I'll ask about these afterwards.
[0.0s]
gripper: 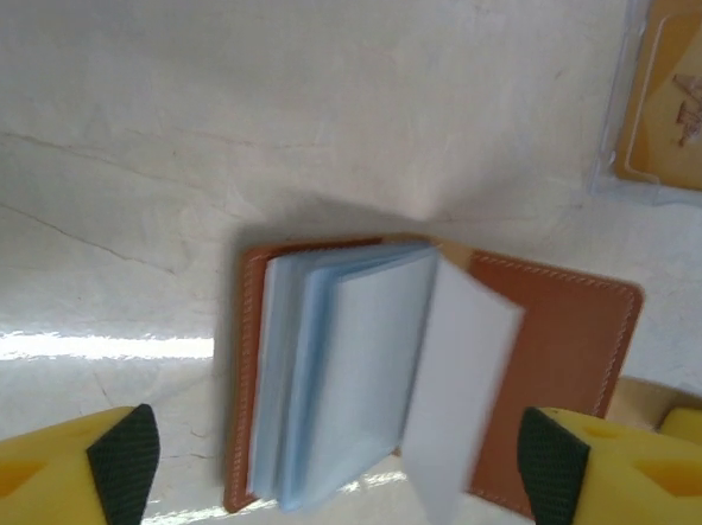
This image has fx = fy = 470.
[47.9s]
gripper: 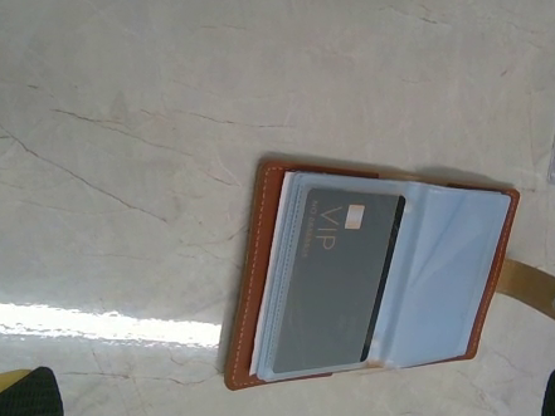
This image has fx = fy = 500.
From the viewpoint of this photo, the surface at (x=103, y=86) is 169 millimeters away.
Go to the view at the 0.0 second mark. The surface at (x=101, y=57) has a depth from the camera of 110 millimeters.
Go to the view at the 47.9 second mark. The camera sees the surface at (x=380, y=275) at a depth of 233 millimeters.
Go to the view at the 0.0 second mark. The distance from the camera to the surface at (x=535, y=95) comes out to 203 millimeters.
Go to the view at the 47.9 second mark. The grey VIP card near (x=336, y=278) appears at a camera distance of 221 millimeters.
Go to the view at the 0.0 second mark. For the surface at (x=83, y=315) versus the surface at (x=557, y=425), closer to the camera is the surface at (x=557, y=425).
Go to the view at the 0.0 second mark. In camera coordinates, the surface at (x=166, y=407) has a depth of 153 millimeters.
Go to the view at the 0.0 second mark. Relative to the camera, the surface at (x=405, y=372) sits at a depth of 184 millimeters.
